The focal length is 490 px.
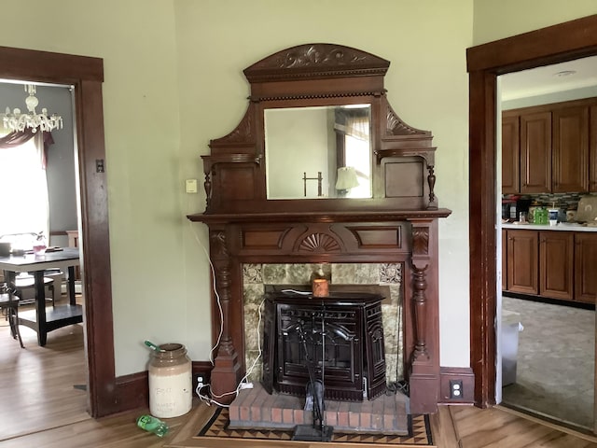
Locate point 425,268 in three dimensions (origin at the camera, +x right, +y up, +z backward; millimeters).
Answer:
(732, -255, -2805)

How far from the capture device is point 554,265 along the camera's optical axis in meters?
5.45

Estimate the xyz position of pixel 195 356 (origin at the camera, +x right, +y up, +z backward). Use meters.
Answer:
(-0.68, -0.87, -3.20)

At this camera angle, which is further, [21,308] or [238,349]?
[21,308]

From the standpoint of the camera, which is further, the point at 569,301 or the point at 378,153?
the point at 569,301

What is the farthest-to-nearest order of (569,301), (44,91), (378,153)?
(44,91) → (569,301) → (378,153)

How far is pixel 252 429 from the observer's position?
2.71 m

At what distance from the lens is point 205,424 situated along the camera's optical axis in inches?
110

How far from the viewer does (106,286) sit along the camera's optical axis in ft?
9.68

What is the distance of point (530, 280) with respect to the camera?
570 centimetres

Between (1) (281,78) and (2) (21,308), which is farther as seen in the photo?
(2) (21,308)

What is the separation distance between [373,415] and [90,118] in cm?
233

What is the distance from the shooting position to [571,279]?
5.31 meters

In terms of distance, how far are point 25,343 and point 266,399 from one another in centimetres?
285

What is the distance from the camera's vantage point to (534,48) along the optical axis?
2602 mm

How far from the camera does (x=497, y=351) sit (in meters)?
2.95

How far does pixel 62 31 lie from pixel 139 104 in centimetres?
56

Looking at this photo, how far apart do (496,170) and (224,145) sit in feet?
5.40

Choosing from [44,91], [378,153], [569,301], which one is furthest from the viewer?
[44,91]

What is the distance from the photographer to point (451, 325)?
2963mm

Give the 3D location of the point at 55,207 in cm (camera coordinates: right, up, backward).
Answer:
(-325, 22, -652)

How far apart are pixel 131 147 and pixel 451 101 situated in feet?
6.39

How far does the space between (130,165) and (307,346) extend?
1537mm
